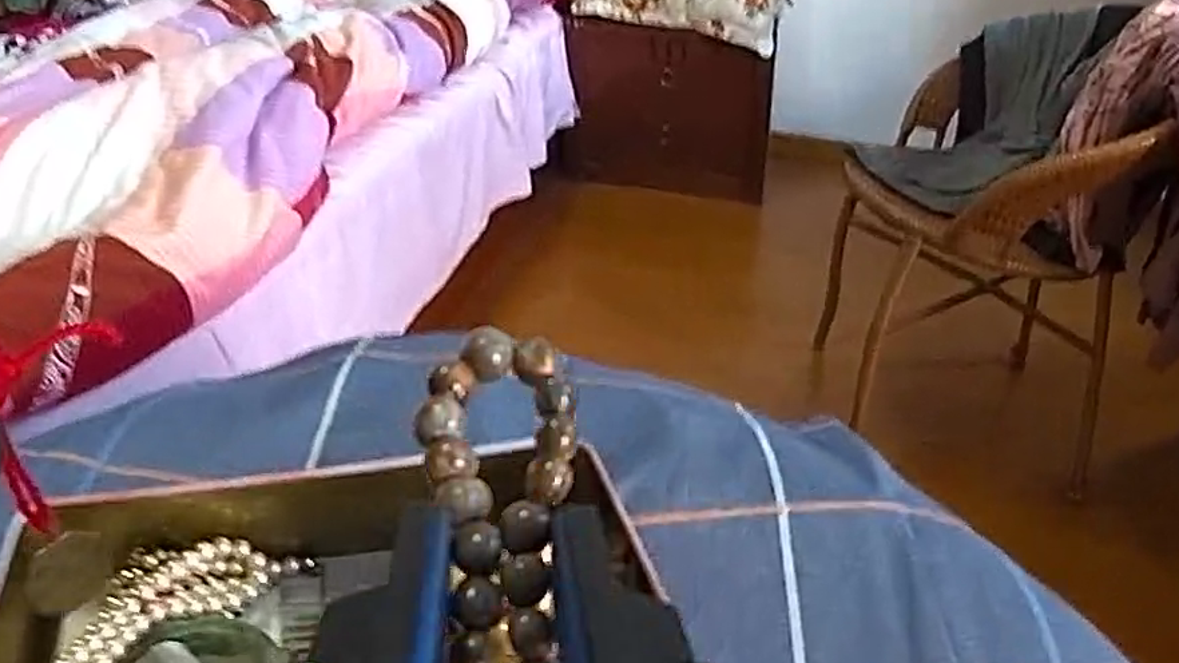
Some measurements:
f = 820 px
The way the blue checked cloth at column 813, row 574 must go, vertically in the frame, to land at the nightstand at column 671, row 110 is up.
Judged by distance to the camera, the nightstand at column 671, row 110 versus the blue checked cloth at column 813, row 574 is farther.
